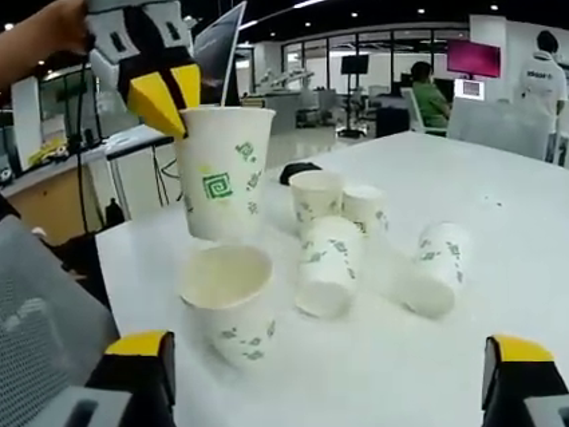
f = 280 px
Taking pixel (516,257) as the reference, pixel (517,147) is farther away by 458 mm.
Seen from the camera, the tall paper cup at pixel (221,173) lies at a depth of 166 mm.
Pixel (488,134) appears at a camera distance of 849 mm.
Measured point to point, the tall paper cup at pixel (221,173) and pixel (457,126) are 1130 mm apart.
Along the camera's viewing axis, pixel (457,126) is 959 mm out.
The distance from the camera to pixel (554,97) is 1245 mm.
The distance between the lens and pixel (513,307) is 220 mm.
